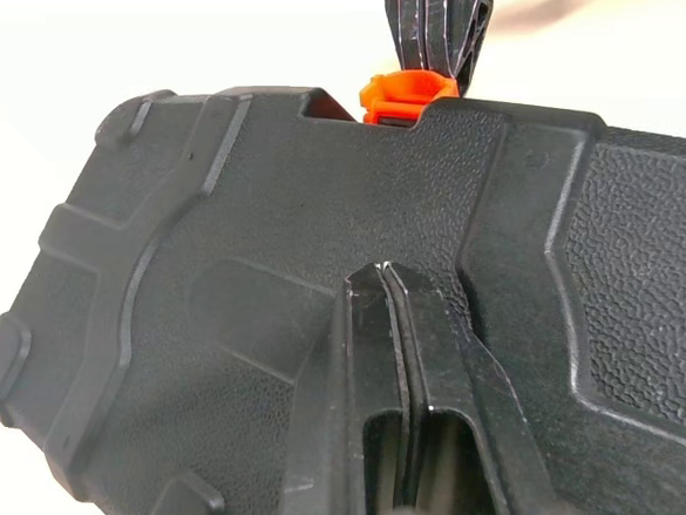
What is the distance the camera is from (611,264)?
0.312 feet

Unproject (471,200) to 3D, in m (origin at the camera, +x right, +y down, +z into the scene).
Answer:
(0.029, -0.013, 0.104)

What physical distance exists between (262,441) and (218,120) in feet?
0.323

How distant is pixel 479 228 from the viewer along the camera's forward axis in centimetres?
10.2

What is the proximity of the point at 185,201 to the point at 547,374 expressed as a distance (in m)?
0.108

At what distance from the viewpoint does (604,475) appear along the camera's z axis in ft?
0.262

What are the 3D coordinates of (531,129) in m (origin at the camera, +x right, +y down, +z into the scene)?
(0.044, -0.030, 0.106)

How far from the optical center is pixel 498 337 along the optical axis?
0.098m

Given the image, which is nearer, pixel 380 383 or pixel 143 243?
pixel 380 383

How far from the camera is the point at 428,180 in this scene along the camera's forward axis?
0.107m

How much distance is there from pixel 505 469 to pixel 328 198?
79 mm

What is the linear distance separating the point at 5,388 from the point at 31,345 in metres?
0.016

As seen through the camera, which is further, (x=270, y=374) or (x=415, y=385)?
(x=270, y=374)

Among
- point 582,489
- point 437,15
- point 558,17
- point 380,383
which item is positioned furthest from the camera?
point 558,17

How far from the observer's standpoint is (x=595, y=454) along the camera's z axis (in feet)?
0.266

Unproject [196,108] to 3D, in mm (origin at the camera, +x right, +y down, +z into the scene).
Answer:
(-51, -52, 160)

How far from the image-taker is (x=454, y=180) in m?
0.106

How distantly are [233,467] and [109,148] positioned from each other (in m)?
0.133

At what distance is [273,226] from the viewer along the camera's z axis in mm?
122

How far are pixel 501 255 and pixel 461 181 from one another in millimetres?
19

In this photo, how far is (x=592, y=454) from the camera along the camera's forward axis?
81 millimetres

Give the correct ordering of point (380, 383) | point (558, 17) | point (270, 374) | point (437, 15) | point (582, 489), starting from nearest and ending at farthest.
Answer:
point (380, 383), point (582, 489), point (270, 374), point (437, 15), point (558, 17)

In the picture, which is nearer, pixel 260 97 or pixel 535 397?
pixel 535 397
